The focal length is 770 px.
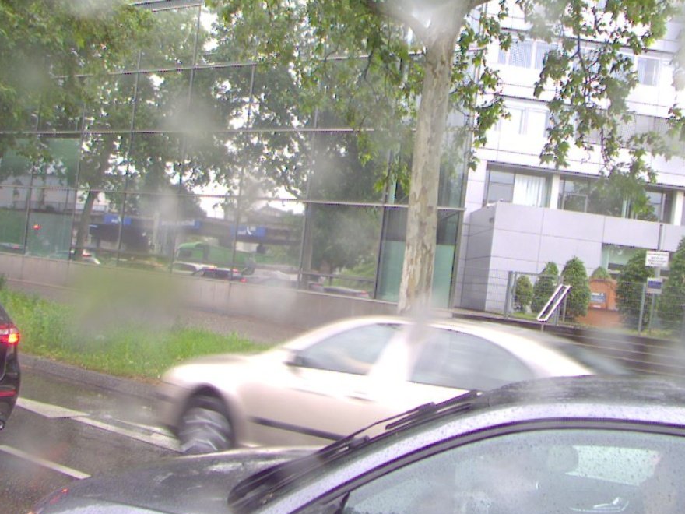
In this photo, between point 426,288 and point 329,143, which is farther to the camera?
point 329,143

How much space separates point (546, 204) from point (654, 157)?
34574mm

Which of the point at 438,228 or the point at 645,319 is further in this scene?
the point at 645,319

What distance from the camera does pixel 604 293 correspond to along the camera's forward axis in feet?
105

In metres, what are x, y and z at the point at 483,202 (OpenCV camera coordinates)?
(8.02, -2.94, 43.57)

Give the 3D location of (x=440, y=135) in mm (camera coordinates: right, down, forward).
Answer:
(1253, -1488, 9861)

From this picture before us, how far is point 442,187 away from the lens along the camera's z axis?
981 centimetres

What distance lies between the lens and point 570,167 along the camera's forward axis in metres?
12.1

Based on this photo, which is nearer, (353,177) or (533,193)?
(353,177)

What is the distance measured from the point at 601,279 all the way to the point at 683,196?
1593cm

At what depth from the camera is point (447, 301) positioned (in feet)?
63.7

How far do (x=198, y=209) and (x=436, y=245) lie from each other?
15548mm

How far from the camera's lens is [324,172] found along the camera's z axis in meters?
29.7

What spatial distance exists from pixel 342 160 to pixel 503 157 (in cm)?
1459

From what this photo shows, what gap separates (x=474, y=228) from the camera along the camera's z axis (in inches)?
1664

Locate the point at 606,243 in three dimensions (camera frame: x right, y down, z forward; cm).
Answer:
(1314, -65, 3774)

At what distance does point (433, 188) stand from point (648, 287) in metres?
13.2

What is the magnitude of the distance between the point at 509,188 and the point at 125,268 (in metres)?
29.6

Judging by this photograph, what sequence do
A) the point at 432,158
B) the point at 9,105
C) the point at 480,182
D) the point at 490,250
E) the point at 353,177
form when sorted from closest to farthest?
the point at 432,158 < the point at 9,105 < the point at 353,177 < the point at 490,250 < the point at 480,182

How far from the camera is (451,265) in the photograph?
19.5 metres

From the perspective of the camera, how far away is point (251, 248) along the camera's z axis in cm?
2321

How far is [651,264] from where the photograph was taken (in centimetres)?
2093

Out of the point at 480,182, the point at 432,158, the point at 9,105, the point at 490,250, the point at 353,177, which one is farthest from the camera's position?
the point at 480,182
